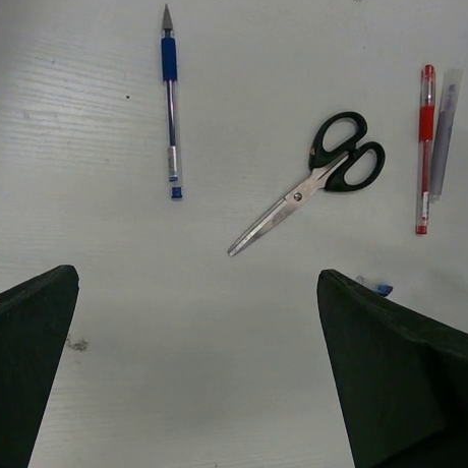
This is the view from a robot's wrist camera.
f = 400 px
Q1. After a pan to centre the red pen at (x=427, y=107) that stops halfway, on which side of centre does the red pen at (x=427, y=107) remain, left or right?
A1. right

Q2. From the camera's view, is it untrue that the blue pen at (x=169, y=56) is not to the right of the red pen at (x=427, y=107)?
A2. no

